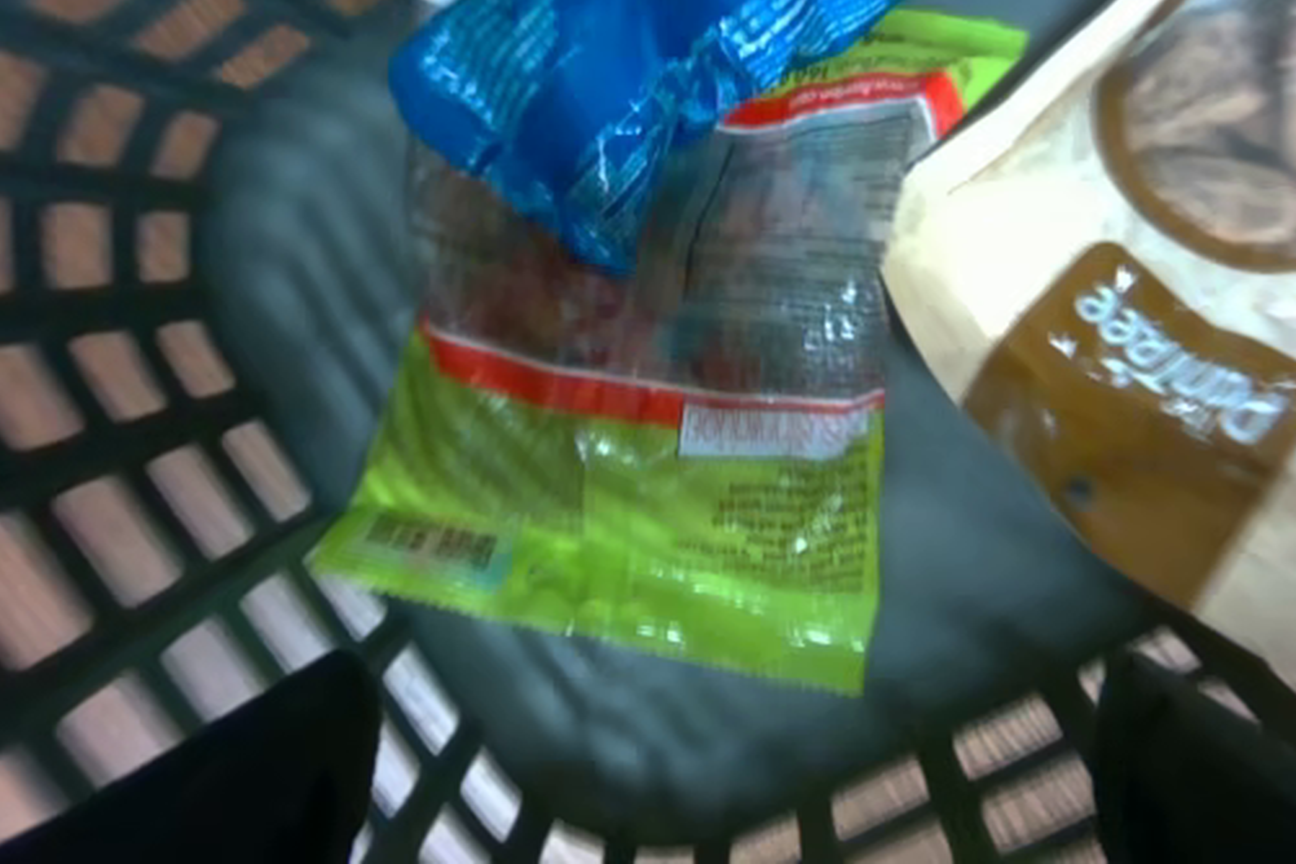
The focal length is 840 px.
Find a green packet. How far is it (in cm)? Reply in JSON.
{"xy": [619, 490], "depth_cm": 19.2}
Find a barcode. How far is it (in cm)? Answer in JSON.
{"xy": [441, 541], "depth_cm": 21.7}
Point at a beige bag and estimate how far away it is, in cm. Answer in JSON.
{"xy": [1204, 270], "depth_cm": 18.3}
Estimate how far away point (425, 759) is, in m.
0.207
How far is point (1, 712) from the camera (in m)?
0.131
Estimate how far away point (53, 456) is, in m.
0.160
